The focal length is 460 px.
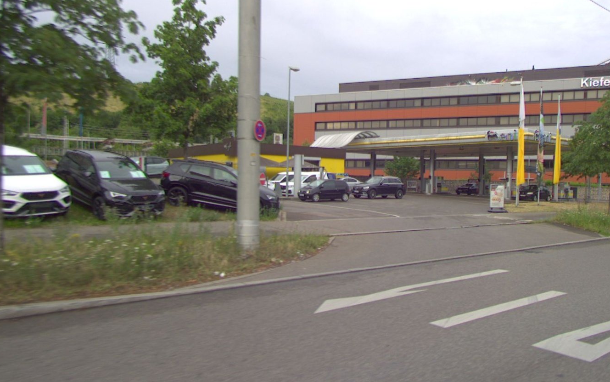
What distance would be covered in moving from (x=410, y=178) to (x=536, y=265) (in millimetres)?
58360

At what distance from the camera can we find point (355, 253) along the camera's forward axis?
1031 cm

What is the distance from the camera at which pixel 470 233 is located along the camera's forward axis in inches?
563

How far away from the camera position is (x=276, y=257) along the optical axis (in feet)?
30.1

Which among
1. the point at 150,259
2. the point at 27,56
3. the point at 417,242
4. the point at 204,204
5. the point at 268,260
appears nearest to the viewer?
the point at 27,56

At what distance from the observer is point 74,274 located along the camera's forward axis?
672 centimetres

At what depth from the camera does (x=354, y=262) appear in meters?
9.33

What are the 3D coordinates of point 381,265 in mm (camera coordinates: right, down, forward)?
(1553, 1442, 9136)

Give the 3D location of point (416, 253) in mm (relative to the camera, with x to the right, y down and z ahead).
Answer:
(2650, 1420, 10556)

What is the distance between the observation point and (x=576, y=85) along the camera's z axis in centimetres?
7592

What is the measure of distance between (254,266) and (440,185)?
42972 mm

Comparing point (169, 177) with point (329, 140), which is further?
point (329, 140)

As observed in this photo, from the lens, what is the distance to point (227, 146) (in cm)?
3963

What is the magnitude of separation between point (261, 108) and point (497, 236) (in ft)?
28.2

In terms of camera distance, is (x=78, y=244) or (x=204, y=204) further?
(x=204, y=204)

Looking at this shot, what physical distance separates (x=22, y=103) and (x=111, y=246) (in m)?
2.67

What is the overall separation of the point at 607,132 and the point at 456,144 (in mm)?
26545

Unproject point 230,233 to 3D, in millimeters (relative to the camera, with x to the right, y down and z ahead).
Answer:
(-1478, 830, 9345)

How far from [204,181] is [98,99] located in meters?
8.82

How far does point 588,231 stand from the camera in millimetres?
16344

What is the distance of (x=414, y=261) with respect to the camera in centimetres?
966

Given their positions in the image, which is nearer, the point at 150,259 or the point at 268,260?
the point at 150,259

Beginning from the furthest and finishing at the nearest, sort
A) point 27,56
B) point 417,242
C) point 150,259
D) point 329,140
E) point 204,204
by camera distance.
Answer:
point 329,140 > point 204,204 > point 417,242 > point 150,259 > point 27,56
